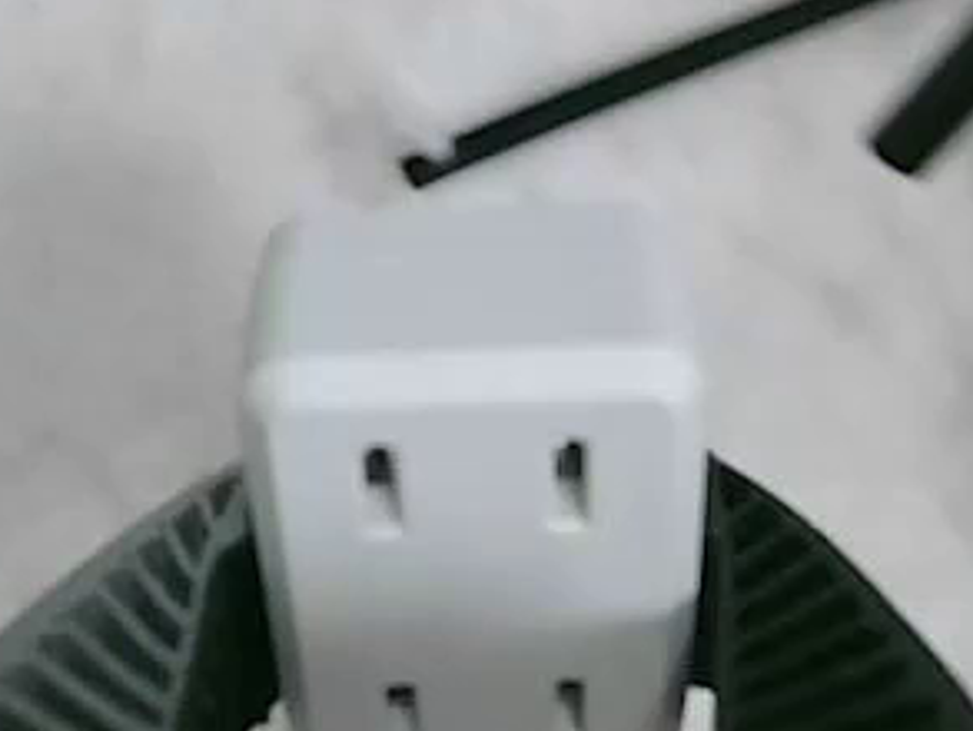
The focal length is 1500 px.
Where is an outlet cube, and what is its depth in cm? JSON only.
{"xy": [473, 440], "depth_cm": 10.0}
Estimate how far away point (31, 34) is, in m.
0.185
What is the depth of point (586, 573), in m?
0.106
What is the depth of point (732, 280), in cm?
17.6
